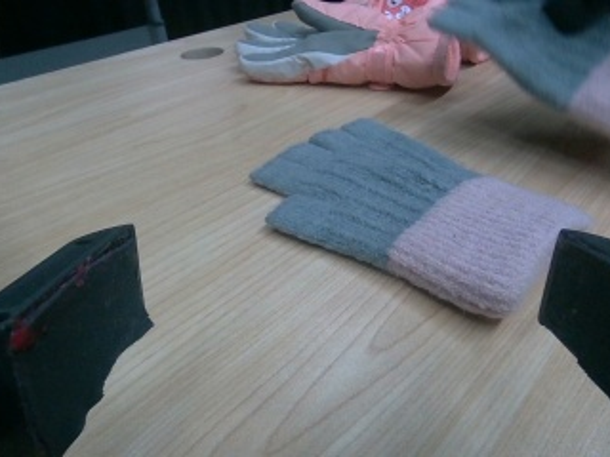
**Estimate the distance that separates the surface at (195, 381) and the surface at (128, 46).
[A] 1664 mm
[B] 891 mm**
A

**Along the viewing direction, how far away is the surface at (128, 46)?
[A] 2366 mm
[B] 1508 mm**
B

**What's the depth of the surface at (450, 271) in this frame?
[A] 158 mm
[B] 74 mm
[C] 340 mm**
A

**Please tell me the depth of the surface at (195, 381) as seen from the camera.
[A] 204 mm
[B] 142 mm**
B

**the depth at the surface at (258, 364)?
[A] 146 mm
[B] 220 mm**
A

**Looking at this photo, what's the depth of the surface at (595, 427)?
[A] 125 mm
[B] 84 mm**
A

